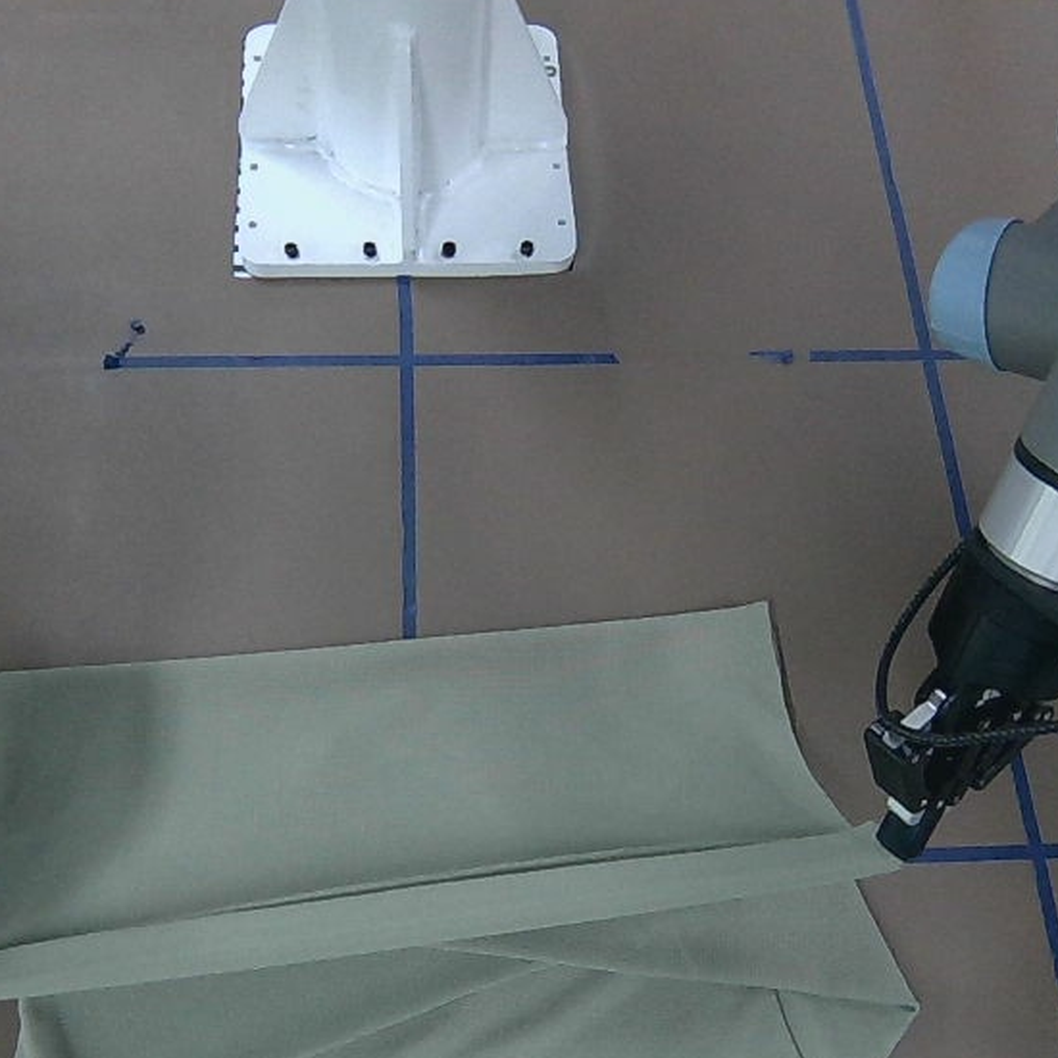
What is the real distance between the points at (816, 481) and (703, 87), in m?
0.401
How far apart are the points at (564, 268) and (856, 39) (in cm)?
38.7
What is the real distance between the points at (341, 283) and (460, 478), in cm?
19.5
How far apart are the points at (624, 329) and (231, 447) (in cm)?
31.2
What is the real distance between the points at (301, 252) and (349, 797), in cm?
44.7
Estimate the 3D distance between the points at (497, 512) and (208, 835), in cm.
31.0
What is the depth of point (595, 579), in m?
0.923
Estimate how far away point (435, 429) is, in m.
0.972
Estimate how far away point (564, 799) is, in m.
0.843
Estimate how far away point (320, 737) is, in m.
0.854
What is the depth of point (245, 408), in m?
0.975
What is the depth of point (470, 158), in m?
1.044
